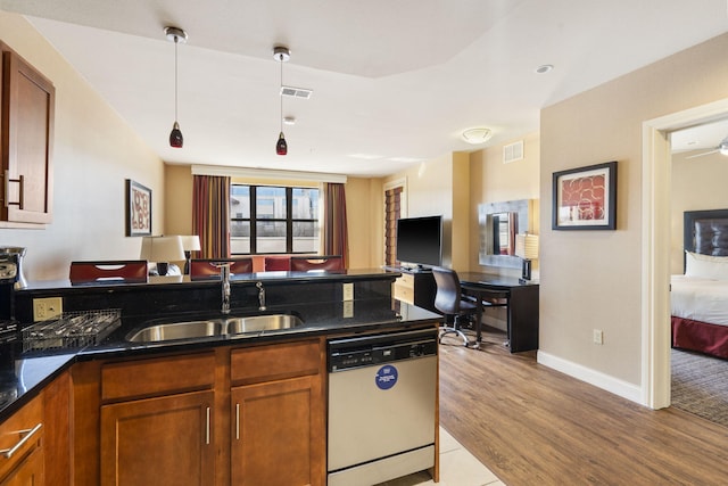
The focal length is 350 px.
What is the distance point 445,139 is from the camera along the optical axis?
454 cm

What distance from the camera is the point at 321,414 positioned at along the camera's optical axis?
1600 mm

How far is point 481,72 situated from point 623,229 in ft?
5.41

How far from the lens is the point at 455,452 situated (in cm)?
208

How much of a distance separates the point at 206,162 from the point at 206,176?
1.45 feet

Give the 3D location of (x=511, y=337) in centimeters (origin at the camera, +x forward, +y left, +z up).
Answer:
(377, -158, -102)

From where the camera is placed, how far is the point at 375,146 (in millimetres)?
4895

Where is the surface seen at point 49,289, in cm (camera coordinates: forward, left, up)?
(169, 152, -22)

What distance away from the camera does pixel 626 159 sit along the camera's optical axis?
2732 mm

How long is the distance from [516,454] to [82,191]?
11.8ft

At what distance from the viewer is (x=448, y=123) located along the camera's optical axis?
153 inches

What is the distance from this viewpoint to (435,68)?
2645 mm

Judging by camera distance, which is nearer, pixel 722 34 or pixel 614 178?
pixel 722 34

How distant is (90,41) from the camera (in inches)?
89.3

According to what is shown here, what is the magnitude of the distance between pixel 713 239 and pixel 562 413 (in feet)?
14.8

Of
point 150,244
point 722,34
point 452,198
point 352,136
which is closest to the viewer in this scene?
point 722,34

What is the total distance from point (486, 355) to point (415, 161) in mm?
3322

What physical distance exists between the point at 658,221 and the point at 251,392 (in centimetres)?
290

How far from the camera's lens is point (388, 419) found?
171cm

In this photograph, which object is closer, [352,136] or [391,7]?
[391,7]

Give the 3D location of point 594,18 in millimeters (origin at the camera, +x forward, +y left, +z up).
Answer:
(2031, -1333, 1297)

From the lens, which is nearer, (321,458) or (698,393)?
(321,458)

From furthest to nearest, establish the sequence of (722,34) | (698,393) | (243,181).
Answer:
(243,181) → (698,393) → (722,34)
